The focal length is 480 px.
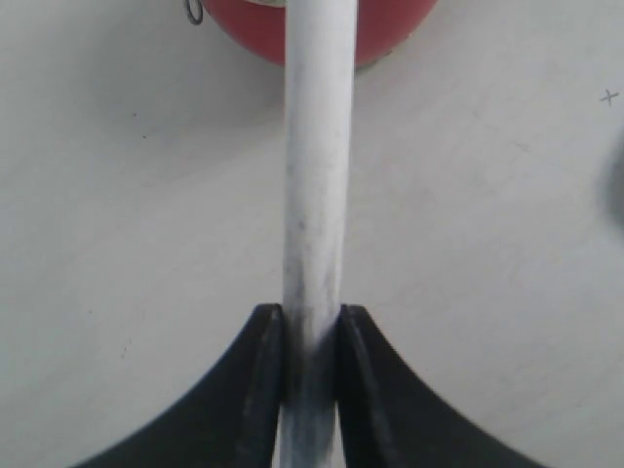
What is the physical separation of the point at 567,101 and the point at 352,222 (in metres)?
0.14

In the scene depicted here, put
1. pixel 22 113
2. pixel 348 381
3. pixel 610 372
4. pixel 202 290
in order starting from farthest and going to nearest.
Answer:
1. pixel 22 113
2. pixel 202 290
3. pixel 610 372
4. pixel 348 381

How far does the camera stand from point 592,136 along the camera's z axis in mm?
263

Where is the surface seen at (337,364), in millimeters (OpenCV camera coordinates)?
(6, 33, 106)

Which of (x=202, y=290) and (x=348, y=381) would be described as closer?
(x=348, y=381)

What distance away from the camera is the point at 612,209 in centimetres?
26.0

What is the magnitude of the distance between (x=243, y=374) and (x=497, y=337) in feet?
0.73

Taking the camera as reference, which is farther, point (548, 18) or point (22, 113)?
point (22, 113)

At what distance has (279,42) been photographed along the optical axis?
233mm

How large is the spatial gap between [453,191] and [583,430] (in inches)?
5.67

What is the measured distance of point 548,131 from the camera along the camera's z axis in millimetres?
268

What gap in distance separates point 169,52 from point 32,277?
7.00 inches

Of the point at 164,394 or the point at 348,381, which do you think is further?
the point at 164,394

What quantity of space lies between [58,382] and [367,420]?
315 mm

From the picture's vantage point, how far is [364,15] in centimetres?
21.9

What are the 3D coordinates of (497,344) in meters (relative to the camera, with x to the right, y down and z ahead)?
(0.104, 0.074, 0.269)

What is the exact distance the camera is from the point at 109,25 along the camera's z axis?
1.072ft

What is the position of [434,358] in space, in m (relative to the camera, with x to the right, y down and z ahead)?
(0.071, 0.083, 0.275)

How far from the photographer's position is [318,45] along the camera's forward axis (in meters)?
0.10

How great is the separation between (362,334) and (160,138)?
0.25m

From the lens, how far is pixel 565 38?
26.8 cm

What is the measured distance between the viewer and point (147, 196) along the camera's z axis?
1.034 ft

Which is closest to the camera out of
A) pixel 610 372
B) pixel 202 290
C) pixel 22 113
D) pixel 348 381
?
pixel 348 381
